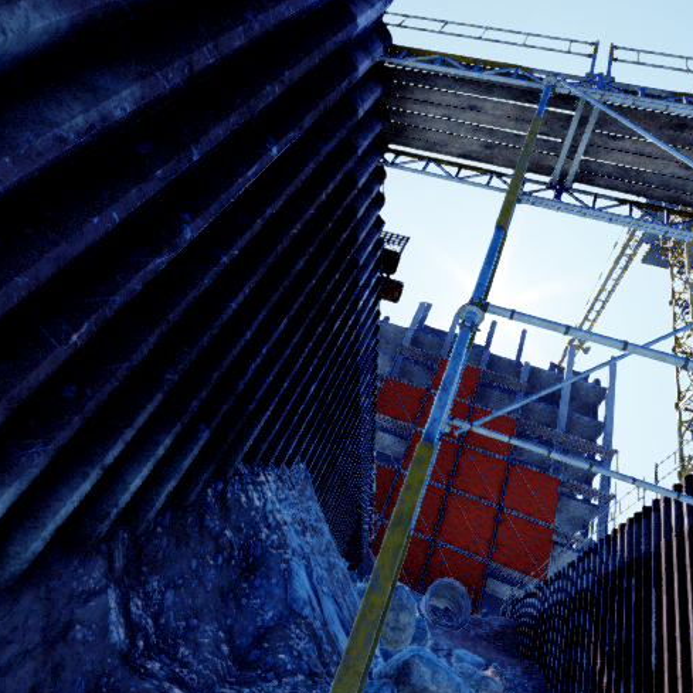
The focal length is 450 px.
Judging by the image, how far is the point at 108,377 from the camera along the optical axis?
323 centimetres

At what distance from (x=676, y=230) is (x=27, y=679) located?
768cm

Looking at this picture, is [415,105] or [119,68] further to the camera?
[415,105]

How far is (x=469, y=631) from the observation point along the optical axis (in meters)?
20.7

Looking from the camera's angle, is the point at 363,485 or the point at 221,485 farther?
the point at 363,485

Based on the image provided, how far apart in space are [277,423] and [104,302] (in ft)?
12.1

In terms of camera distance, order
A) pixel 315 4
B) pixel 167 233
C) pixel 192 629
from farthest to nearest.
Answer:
pixel 315 4, pixel 192 629, pixel 167 233

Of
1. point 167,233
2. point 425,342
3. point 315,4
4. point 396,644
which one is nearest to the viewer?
point 167,233

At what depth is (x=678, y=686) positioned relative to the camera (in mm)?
8508

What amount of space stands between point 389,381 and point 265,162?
3682 cm

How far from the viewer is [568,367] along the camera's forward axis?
4294 centimetres

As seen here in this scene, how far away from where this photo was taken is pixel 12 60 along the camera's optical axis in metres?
2.18

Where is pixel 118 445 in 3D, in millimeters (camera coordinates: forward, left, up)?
(3521, 1676, -730)

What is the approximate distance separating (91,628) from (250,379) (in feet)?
9.17

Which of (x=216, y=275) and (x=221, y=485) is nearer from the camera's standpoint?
(x=216, y=275)

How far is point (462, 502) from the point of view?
33.5 metres

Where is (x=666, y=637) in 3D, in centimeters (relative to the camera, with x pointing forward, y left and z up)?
(911, -671, -606)

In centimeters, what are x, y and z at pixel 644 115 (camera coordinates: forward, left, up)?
(541, -378, 293)

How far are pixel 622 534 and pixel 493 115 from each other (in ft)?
40.5

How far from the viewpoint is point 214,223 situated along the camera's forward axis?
3984 millimetres

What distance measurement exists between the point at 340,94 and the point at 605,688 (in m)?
14.4

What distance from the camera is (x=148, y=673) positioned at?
10.5ft

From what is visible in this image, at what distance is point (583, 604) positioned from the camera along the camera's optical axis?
13.9 meters
